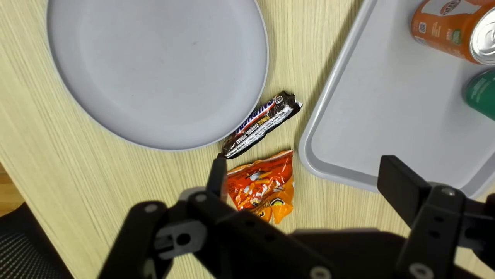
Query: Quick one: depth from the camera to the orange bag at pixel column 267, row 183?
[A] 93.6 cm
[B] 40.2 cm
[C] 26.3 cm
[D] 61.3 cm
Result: B
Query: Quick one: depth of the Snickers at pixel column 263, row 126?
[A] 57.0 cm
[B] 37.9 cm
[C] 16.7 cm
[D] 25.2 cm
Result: B
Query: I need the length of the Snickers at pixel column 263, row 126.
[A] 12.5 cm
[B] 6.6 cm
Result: A
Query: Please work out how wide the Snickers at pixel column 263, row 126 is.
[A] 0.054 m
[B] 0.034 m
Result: B
